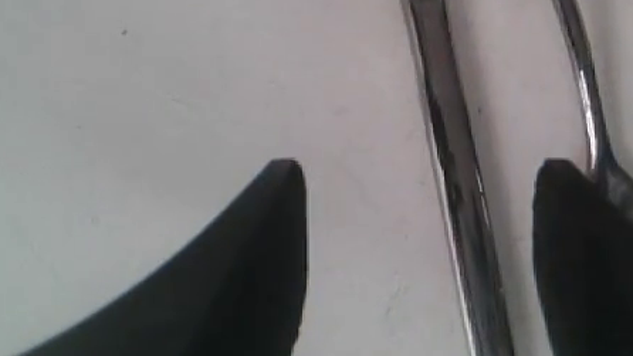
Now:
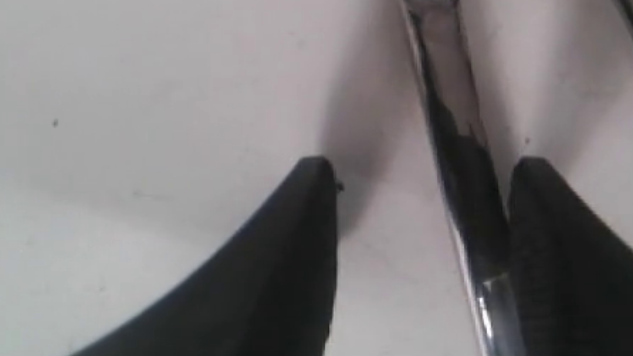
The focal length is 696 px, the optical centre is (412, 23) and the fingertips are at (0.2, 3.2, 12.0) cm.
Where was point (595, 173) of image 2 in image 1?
[525, 141]
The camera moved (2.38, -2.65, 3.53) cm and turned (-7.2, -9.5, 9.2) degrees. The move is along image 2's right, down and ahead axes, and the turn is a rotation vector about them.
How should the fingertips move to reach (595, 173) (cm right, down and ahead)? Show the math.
Same point in image 1: (525, 141)
Lens distortion: small
With the camera's turn undone = (525, 141) rotated by (7.2, 9.5, -9.2) degrees = (657, 26)
Disparity in y = 26 - 173 = -147 px
Pixels from centre = 26 - 23 = 3 px
Depth = (focal length · move down - pixels from centre · move ahead) / disparity = (696 · (-2.65) - 3 · 3.53) / (-147) = (-1844.4 - 10.59) / (-147) = -1854.99 / (-147) = 12.6 cm
Right of the camera = (x - centre x) · depth / focal length = (595 - 412) · 12.6 / 696 = 3.3 cm
Down from the camera = (y - centre y) · depth / focal length = (173 - 23) · 12.6 / 696 = 2.7 cm
From the fingertips = (right, down, depth) - fingertips = (3.3, 2.7, 12.6) - (0.2, 3.2, 12.0) = (3.1, -0.5, 0.6) cm
Between the fingers? maybe
